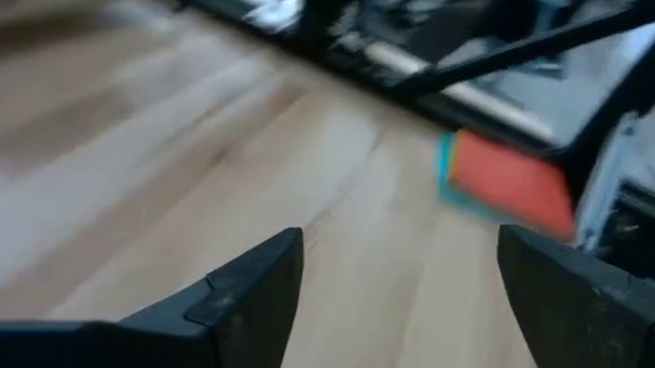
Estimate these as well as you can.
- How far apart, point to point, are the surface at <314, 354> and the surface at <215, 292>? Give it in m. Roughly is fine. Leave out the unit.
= 0.19
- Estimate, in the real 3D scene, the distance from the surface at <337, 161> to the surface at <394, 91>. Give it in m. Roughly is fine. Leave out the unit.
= 0.16
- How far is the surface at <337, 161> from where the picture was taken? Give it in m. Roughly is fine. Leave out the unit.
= 0.38
